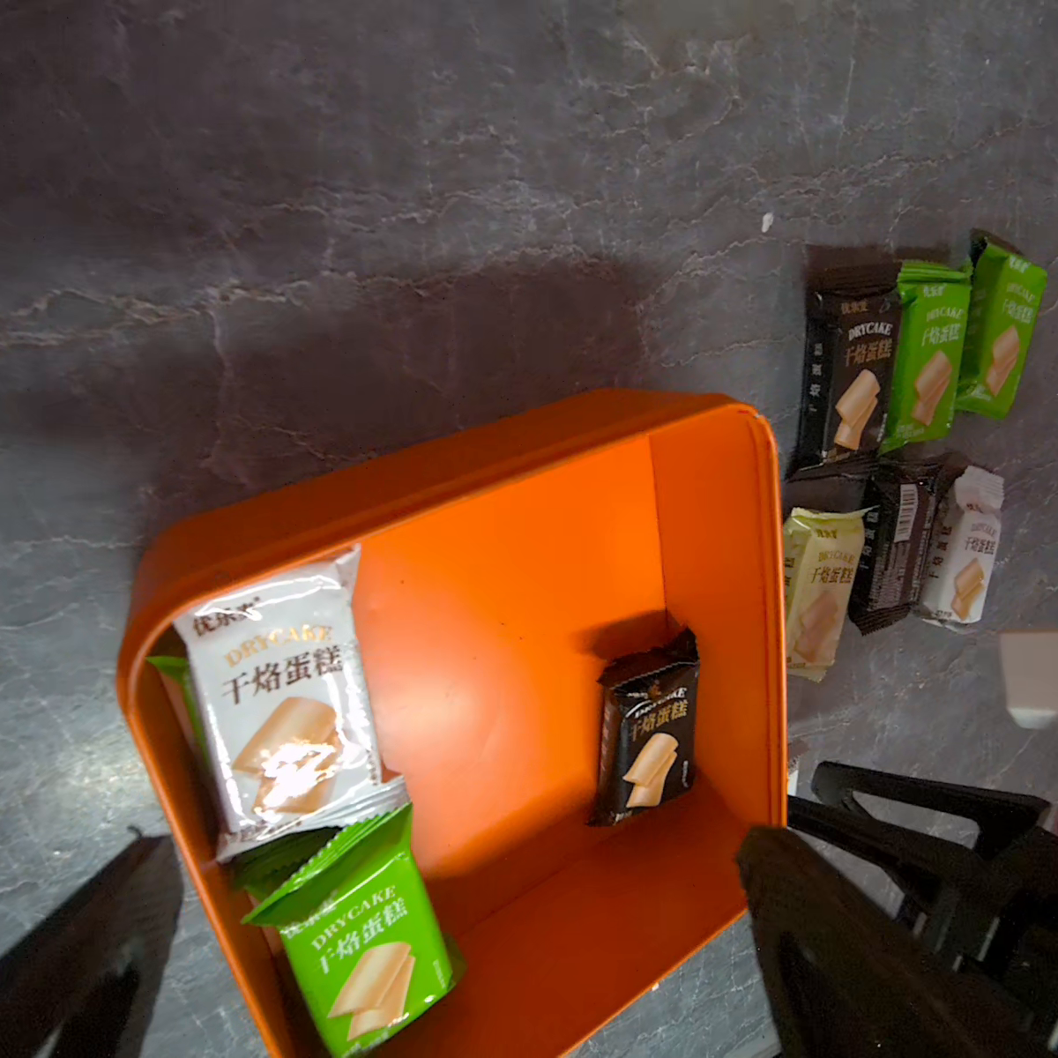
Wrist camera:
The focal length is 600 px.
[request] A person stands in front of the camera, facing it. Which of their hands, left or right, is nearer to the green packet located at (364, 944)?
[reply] Right
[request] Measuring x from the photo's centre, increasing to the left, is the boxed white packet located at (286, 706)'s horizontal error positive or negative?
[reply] Positive
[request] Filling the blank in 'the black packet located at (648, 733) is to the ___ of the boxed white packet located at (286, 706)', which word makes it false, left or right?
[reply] Left
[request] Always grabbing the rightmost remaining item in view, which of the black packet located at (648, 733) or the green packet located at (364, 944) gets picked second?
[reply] The green packet
